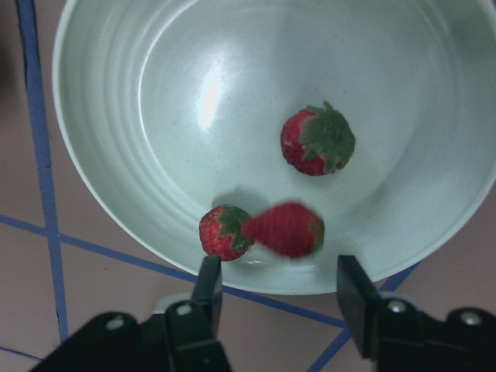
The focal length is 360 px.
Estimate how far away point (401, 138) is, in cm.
16.7
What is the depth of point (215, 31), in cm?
15.2
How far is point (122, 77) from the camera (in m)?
0.167
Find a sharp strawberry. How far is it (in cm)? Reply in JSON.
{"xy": [223, 231], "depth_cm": 19.6}
